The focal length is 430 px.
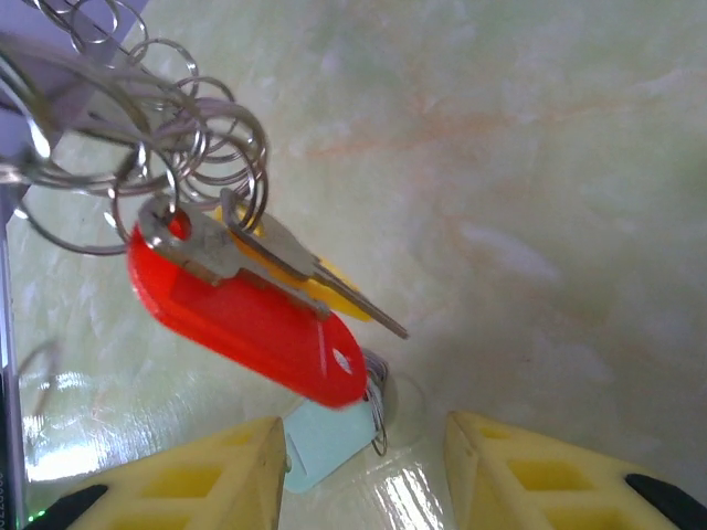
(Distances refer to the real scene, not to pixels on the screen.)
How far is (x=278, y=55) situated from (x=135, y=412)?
6.76 inches

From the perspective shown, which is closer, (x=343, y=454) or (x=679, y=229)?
(x=679, y=229)

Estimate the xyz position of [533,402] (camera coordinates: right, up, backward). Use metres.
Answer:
(0.042, -0.033, -0.103)

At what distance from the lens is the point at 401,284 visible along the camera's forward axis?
130 millimetres

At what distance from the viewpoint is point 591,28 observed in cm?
11.4

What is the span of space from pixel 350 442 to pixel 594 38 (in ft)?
0.427

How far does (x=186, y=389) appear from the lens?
0.575 ft

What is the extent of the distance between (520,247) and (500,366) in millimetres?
31

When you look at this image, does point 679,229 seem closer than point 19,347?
Yes

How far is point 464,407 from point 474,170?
66 mm

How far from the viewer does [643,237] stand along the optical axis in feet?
0.319

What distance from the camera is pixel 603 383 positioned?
0.095 m

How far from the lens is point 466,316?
0.116 metres

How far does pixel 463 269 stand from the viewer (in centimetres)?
12.0

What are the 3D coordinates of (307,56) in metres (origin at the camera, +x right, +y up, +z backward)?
(-0.020, 0.087, -0.178)

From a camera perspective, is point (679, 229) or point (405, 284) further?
point (405, 284)

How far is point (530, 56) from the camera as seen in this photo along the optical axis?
0.122m

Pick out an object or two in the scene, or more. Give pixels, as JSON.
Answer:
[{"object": "red tag", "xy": [249, 321]}]
